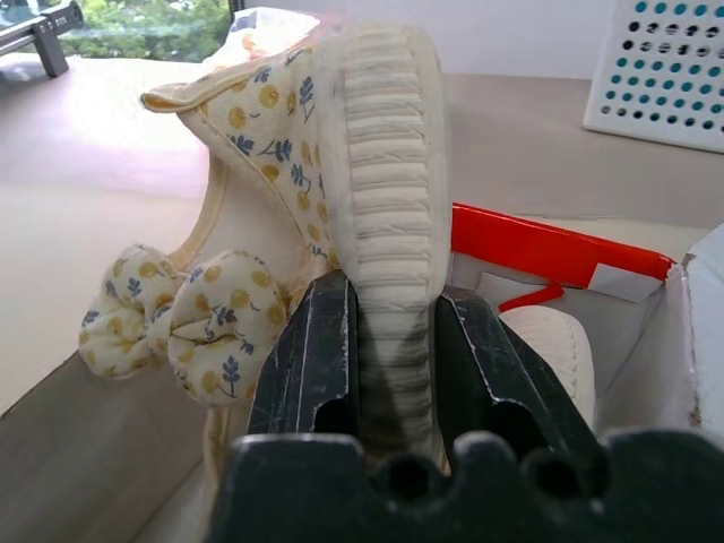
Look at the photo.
<question>Point (x=145, y=270) is how far from the camera in meters? Return JSON.</question>
<answer>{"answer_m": 0.120}</answer>
<question>Between point (x=153, y=291) and point (x=287, y=327), what's closest to the camera? Return JSON.</question>
<answer>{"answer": "point (x=287, y=327)"}</answer>
<question>Is point (x=700, y=147) more in the foreground than point (x=281, y=310)? Return JSON.</question>
<answer>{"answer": false}</answer>
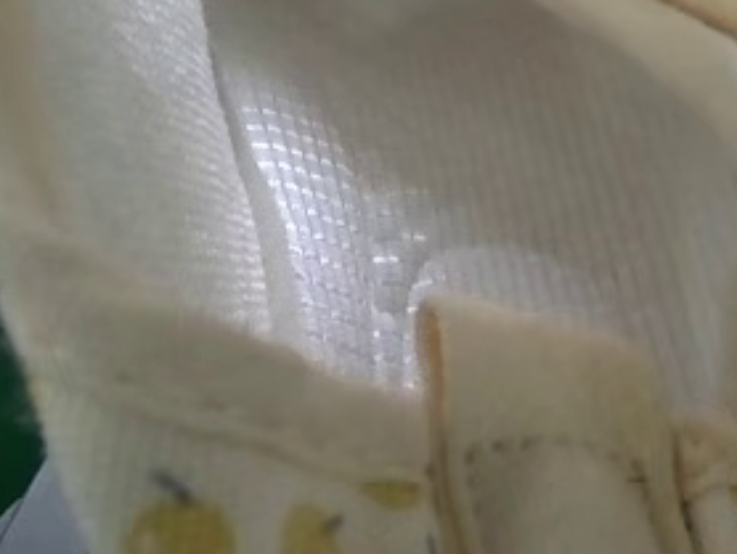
<question>Point (x=239, y=401) is how far from the camera in meters? Return JSON.</question>
<answer>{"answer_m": 0.062}</answer>
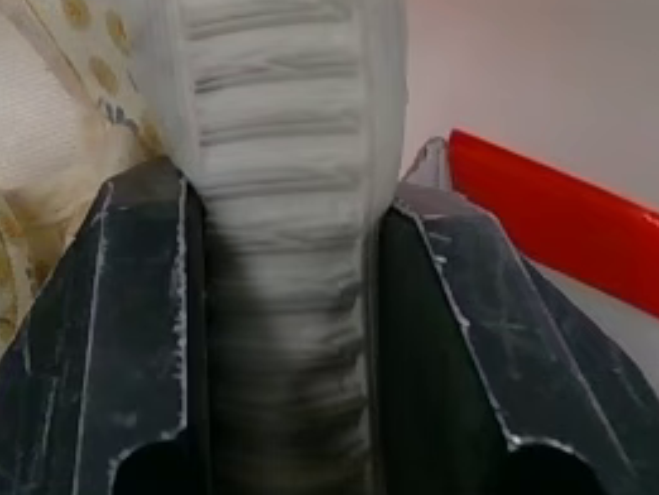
<question>Point (x=79, y=299) is how far from the camera in meters? Return JSON.</question>
<answer>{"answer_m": 0.070}</answer>
